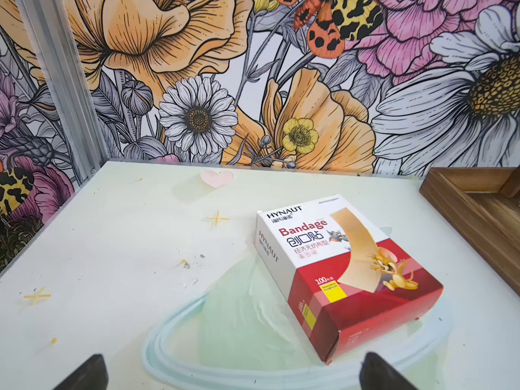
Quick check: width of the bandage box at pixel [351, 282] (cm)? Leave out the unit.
11.0

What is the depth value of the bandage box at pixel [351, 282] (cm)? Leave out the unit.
20.3

